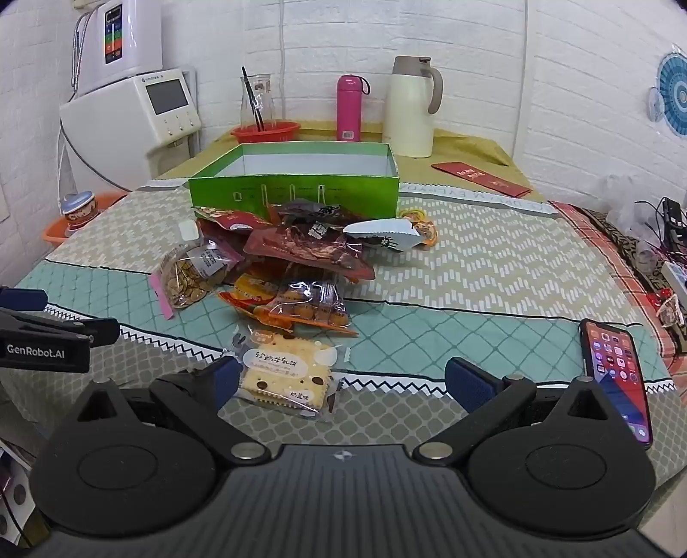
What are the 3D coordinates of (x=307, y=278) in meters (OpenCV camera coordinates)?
(-0.030, 0.000, 0.256)

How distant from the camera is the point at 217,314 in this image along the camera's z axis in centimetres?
27.3

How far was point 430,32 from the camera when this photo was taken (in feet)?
2.087

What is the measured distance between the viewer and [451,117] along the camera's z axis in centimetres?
76.7

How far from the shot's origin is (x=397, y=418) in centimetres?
19.5

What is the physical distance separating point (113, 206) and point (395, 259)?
55.3cm

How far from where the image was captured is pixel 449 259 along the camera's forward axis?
1.141 ft

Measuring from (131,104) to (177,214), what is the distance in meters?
0.493

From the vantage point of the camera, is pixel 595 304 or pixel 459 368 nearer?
pixel 459 368

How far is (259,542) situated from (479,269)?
0.347 metres

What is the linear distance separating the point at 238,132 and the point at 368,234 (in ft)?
1.950

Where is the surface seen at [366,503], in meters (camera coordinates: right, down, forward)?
(0.004, 0.036, 0.042)

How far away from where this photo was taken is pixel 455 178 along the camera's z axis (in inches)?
23.98

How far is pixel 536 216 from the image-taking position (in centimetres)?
46.9

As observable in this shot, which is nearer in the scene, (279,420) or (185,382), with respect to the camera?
(185,382)

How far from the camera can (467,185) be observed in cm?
57.5

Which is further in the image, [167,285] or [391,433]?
[167,285]

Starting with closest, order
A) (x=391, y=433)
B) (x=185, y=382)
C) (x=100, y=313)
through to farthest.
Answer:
(x=185, y=382) → (x=391, y=433) → (x=100, y=313)

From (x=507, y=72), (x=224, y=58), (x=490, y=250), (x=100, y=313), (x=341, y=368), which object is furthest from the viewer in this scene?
(x=224, y=58)

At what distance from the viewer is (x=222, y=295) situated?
252mm

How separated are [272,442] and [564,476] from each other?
0.581 ft

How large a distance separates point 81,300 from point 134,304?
0.296ft

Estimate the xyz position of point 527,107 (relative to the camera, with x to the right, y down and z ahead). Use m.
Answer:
(0.512, -0.479, 0.692)
